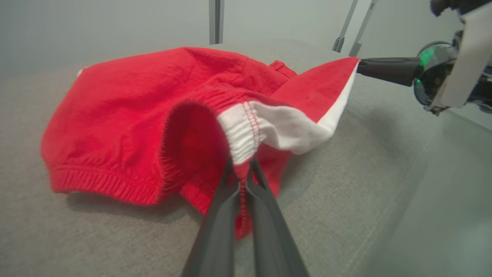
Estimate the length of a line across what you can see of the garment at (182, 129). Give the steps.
Real size ≈ 21.6 cm
Edges: (50, 121), (328, 138)
Apparent size = √((328 - 50)² + (138 - 121)²) = 279 px
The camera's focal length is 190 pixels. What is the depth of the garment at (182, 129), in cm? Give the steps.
Distance from the camera = focal length · real size / apparent size = 190 · 21.6 / 279 = 14.7 cm
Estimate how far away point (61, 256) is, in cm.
10.5
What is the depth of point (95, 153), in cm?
13.1
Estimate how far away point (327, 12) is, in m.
1.03
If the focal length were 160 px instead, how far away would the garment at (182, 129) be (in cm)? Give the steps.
Distance from the camera = focal length · real size / apparent size = 160 · 21.6 / 279 = 12.4 cm
